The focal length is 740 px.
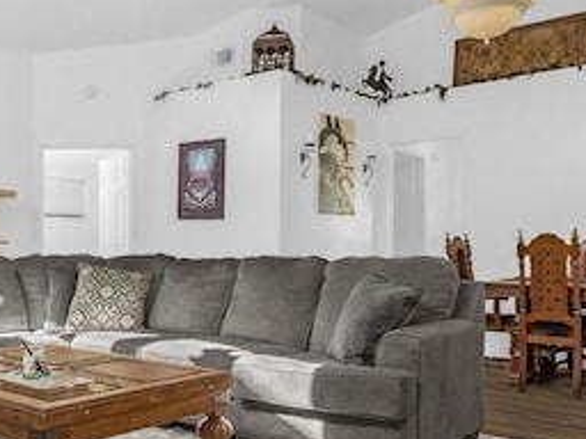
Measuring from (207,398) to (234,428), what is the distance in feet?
2.02

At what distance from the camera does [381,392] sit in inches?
120

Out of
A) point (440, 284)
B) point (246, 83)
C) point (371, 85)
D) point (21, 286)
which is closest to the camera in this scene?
point (440, 284)

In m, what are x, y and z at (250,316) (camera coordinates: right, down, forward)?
(-0.26, 0.57, 4.27)

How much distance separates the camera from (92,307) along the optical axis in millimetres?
4599

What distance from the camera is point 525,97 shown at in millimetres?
6752

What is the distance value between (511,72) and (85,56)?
390 cm

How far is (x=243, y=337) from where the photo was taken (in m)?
4.23

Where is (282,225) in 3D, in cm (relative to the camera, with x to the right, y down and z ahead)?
(-10, 5, 607)

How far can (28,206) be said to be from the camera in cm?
663

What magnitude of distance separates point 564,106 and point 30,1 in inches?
177

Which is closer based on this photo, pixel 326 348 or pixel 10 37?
pixel 326 348

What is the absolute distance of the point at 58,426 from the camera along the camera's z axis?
7.53ft

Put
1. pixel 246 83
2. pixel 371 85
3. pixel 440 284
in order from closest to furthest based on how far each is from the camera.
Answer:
pixel 440 284, pixel 246 83, pixel 371 85

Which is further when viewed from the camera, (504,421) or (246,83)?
(246,83)

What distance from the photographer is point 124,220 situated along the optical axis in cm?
711

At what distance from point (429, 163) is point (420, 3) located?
6.91 ft

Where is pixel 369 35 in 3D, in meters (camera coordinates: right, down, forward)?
(0.74, -1.83, 7.52)

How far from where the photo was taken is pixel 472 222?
6.98 m

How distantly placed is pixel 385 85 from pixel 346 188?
1.19 m

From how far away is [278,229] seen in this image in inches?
238

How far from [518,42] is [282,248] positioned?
2.86m
